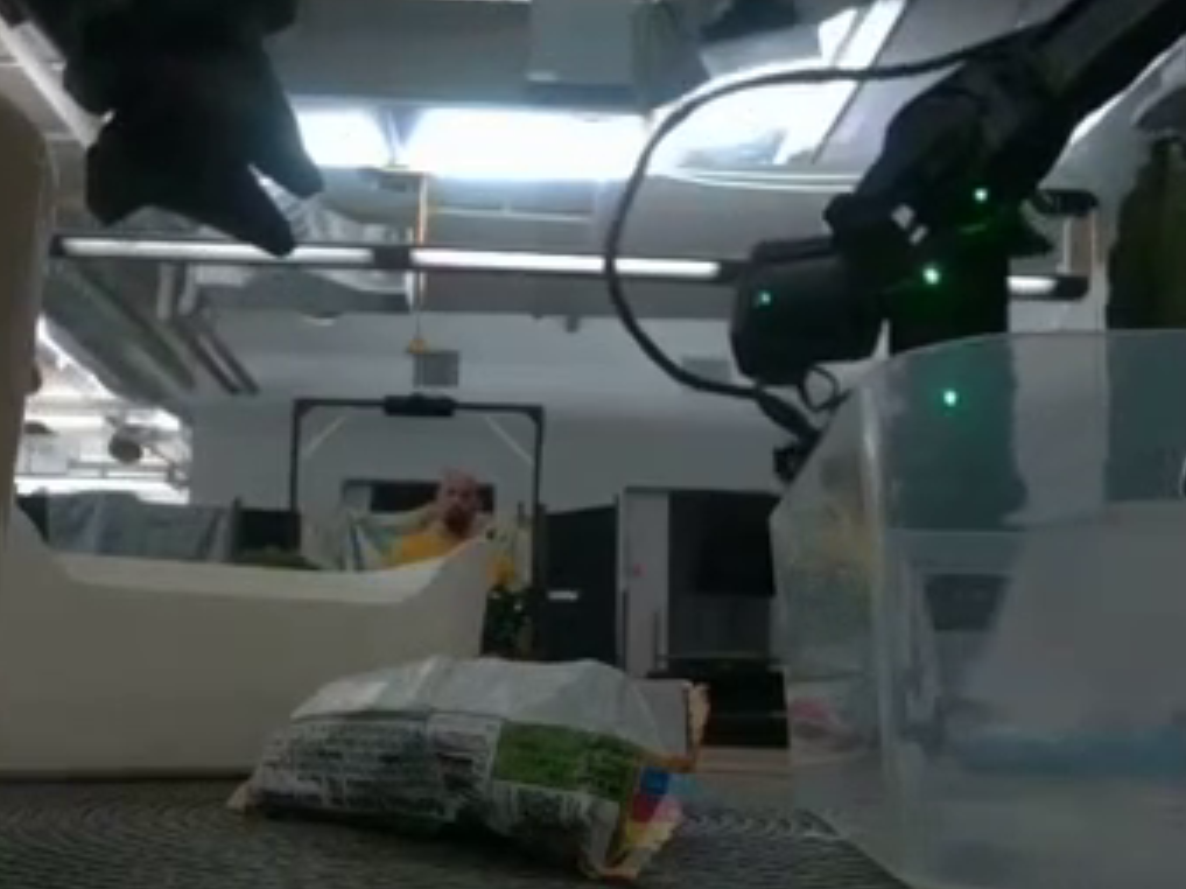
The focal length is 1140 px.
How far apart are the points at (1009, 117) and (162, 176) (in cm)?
38.1
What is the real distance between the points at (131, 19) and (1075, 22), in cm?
41.7
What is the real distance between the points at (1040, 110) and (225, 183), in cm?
36.9
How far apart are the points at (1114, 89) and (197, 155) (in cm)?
42.6
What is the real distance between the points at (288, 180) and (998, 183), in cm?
34.5
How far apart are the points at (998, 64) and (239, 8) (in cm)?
35.1
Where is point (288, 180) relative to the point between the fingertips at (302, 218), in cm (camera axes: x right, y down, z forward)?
0.0, -0.6, -2.6
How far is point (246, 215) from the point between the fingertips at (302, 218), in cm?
3.1
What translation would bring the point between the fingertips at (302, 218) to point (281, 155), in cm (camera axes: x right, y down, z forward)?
-0.3, -1.5, -2.7
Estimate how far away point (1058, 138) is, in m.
0.550
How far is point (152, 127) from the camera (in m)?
0.471
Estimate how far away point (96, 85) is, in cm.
45.2
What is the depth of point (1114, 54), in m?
0.518
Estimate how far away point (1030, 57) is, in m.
0.536
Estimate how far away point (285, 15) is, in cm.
49.7
